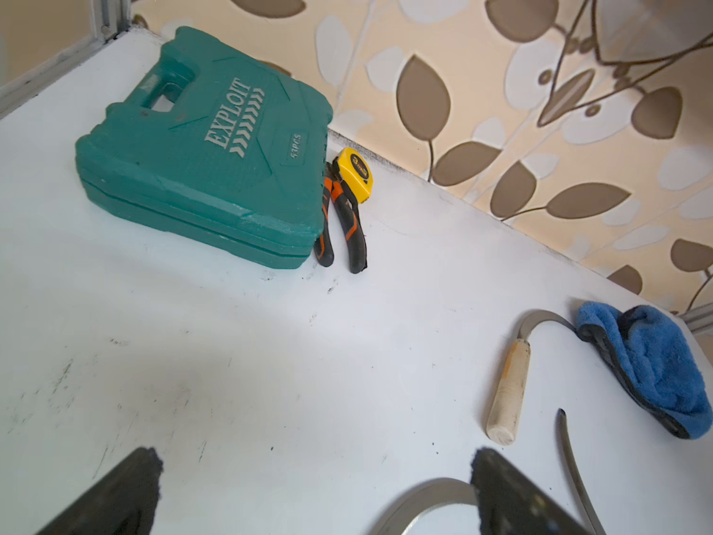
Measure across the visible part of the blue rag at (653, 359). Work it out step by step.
Actual size ≈ 11.3 cm
Opposite edges: (623, 387), (683, 334)
Apparent size = √((683 − 623)² + (387 − 334)²) = 80 px
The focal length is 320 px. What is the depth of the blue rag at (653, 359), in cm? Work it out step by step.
Depth = focal length × actual size ÷ apparent size = 320 × 11.3 ÷ 80 = 45.2 cm
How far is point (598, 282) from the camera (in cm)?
59.5
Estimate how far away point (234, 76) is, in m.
0.345
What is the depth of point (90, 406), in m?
0.196
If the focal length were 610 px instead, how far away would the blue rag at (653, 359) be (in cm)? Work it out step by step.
Depth = focal length × actual size ÷ apparent size = 610 × 11.3 ÷ 80 = 86.2 cm
